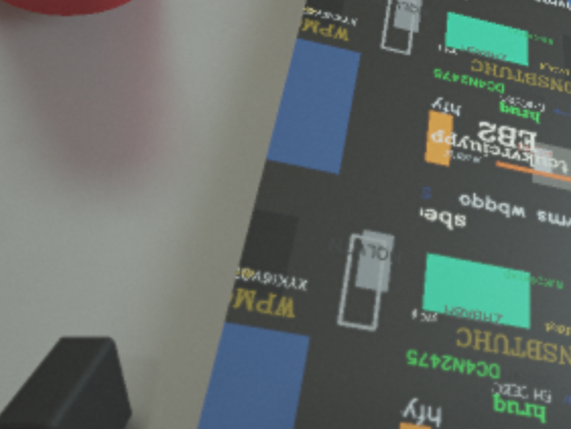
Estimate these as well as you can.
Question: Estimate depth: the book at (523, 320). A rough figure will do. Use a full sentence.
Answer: The book at (523, 320) lies at roughly 13 cm from the camera.

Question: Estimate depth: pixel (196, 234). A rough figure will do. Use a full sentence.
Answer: Pixel (196, 234) lies at roughly 15 cm from the camera.

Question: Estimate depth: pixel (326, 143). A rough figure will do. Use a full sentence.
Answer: Pixel (326, 143) lies at roughly 15 cm from the camera.

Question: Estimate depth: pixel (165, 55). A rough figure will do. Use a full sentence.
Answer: Pixel (165, 55) lies at roughly 17 cm from the camera.

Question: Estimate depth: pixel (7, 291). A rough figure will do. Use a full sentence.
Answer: Pixel (7, 291) lies at roughly 14 cm from the camera.

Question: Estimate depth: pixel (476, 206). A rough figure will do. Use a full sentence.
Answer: Pixel (476, 206) lies at roughly 14 cm from the camera.

